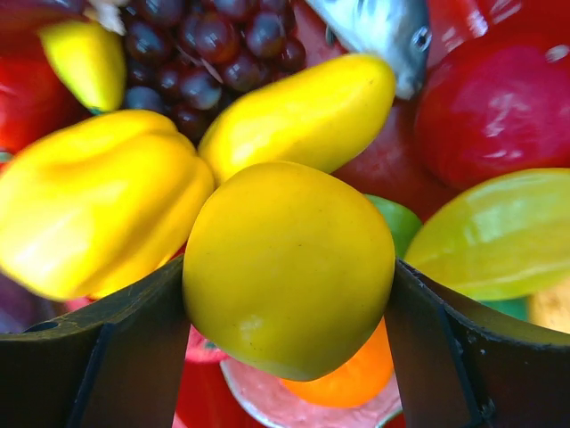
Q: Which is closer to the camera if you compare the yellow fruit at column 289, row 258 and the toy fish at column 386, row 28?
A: the yellow fruit
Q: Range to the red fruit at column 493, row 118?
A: 0.150 m
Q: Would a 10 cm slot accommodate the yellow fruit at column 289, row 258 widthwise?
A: yes
